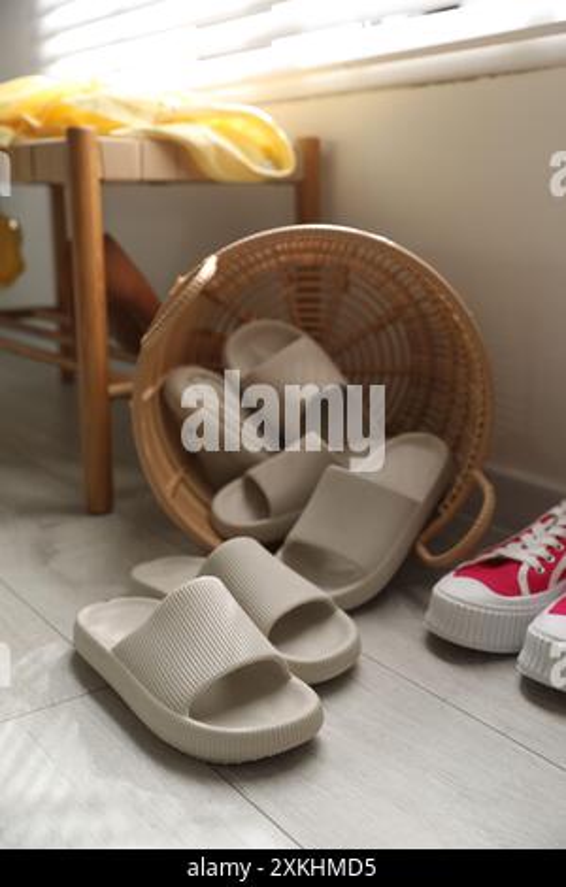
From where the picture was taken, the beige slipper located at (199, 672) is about 1.17 metres away.
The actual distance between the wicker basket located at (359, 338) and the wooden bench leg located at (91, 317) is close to 0.32 metres.
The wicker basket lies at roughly 1.68 metres from the camera.
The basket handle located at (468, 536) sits 1.41 metres from the camera.
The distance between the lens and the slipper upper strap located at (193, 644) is 1.19 metres.
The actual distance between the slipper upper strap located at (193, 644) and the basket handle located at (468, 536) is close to 0.35 metres.
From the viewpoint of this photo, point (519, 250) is 1.57 metres away.
